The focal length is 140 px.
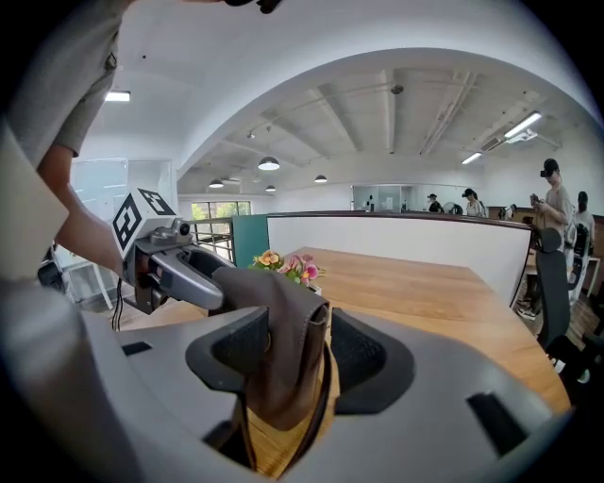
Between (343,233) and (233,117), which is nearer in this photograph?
(343,233)

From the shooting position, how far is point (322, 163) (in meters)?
5.530

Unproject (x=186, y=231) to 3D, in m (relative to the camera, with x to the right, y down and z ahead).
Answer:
(-0.175, -0.010, 0.179)

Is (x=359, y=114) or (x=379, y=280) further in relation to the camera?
(x=359, y=114)

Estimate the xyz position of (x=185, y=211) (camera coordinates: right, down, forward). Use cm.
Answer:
(-430.9, -97.6, 432.1)

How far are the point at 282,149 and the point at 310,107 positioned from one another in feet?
6.652

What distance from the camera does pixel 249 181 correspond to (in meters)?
5.944

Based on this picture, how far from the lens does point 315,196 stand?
5.812m

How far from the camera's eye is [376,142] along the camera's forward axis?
4.290m

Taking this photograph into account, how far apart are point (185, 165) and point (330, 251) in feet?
10.667

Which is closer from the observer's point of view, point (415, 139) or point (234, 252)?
point (234, 252)

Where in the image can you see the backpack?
[283, 322]

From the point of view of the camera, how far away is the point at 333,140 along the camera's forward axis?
4.221 meters

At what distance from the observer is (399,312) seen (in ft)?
1.056

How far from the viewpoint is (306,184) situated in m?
5.928

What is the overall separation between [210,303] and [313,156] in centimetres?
600.3

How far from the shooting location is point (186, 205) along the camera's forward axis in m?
4.292

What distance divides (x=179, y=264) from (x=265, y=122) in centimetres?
394.0
